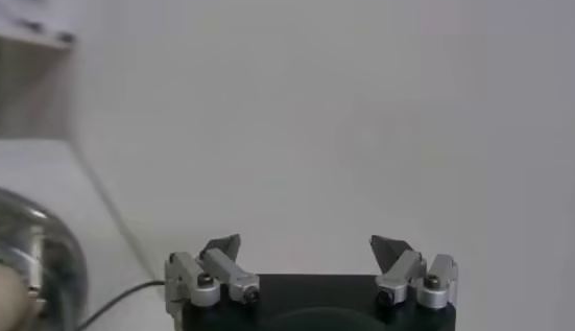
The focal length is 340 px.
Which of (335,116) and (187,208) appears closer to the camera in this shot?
(335,116)

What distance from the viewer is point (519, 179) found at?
25.9 cm

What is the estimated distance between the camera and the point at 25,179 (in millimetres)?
681

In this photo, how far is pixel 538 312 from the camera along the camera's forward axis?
0.26 metres

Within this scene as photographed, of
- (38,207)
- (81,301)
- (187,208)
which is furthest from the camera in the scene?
(187,208)

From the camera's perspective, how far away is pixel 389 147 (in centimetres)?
32.6

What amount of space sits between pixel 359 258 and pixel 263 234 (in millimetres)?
138

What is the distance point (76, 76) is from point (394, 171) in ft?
2.60

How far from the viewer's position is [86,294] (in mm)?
320

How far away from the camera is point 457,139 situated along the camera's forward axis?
0.29 metres

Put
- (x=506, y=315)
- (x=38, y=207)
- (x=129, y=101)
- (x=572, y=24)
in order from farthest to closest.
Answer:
(x=129, y=101) > (x=38, y=207) > (x=506, y=315) > (x=572, y=24)

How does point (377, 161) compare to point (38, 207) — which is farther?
point (38, 207)

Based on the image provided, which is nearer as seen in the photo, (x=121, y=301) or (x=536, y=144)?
(x=536, y=144)

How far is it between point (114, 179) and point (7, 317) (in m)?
0.42

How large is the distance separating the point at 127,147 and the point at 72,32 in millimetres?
366

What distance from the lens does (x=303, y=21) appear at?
1.265 ft

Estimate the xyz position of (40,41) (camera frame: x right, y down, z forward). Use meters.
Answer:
(-0.546, -0.274, 0.749)

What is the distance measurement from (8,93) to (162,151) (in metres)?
0.90

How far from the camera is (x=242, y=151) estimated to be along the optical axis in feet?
1.50

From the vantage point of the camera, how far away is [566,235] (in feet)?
0.80

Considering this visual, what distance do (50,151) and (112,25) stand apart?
0.32 meters

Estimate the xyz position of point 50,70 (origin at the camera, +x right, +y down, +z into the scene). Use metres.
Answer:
(-0.624, -0.250, 0.895)

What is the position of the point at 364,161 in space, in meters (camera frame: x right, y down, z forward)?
(0.078, -0.004, 0.344)
